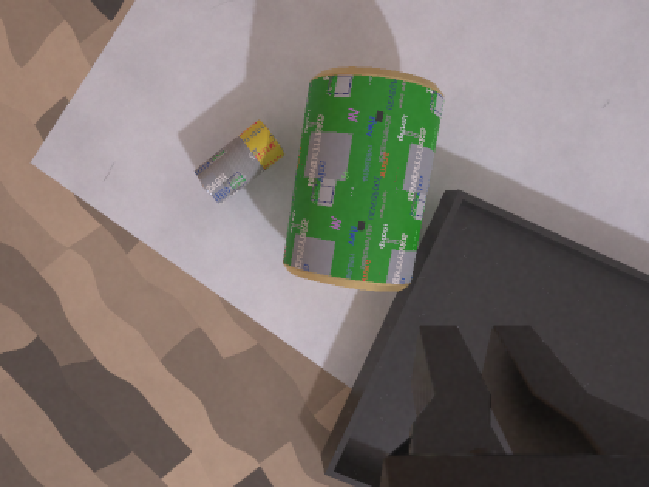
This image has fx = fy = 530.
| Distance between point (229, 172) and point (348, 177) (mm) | 78 mm |
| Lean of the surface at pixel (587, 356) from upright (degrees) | 90 degrees |
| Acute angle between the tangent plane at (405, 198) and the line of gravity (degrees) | 58 degrees |
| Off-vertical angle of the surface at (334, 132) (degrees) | 53 degrees |
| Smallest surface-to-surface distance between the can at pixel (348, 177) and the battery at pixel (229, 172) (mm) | 12 mm |
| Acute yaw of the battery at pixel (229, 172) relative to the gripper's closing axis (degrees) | 37 degrees |
